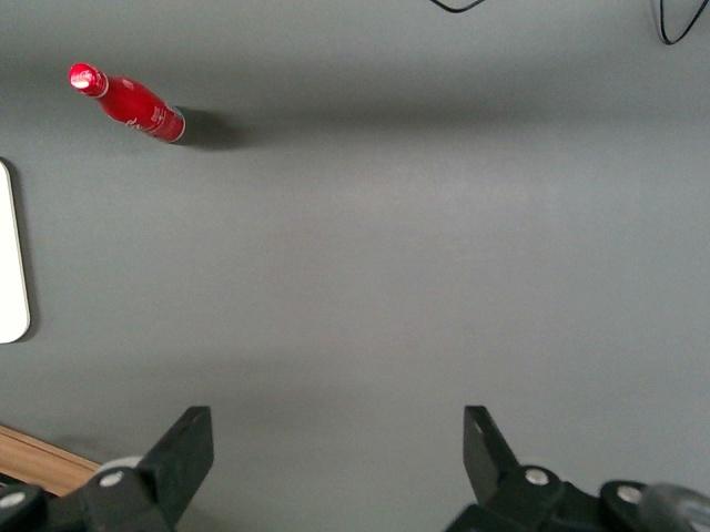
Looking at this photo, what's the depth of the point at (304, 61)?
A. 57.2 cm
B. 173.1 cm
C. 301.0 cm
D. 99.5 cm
A
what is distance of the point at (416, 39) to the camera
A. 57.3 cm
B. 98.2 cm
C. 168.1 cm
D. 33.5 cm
A
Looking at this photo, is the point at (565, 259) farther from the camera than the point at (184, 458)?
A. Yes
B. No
A
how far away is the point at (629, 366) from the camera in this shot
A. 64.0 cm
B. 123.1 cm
A
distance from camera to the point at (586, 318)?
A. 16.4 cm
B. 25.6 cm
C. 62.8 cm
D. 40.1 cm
C
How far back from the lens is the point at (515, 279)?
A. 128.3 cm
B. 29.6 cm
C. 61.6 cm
C
